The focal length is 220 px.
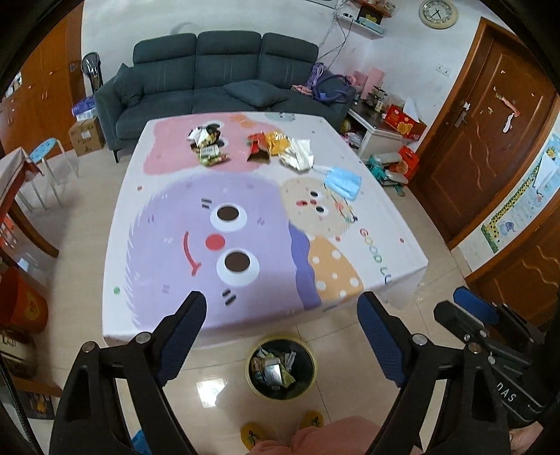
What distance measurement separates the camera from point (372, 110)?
5.971ft

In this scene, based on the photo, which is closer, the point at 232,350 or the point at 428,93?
the point at 232,350

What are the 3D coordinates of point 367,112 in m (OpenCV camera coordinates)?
(0.860, -1.217, 1.718)

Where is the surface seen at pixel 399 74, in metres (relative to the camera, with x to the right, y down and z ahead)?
(1.245, -1.684, 1.491)

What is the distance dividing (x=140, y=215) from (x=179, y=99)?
4.923 feet

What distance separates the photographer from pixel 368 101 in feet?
6.212

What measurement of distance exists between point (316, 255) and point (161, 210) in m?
0.299

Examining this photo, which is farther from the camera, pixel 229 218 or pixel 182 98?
pixel 182 98

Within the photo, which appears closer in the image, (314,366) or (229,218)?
(229,218)

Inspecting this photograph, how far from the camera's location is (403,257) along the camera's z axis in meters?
0.409

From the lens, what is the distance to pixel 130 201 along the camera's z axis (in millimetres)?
359

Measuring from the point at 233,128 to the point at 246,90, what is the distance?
0.980 metres

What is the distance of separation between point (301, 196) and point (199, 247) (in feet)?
0.768

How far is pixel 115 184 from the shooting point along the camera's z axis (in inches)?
46.74

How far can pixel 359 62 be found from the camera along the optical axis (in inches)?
71.49

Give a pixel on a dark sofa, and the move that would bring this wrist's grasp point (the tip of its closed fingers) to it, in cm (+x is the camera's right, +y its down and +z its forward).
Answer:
[224, 73], offset (-48.6, -148.2, 132.4)

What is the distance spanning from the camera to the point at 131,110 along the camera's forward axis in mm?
1110

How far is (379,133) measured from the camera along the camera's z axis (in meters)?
1.516
